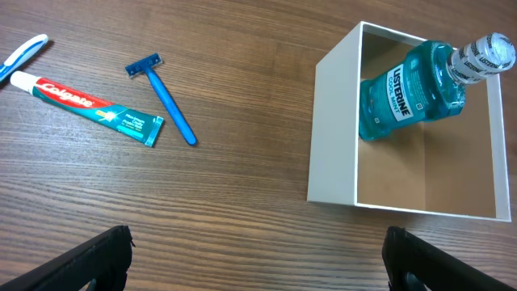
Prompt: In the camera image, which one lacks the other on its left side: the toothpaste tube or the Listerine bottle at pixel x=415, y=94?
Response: the toothpaste tube

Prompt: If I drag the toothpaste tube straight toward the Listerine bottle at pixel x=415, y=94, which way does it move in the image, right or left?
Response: right

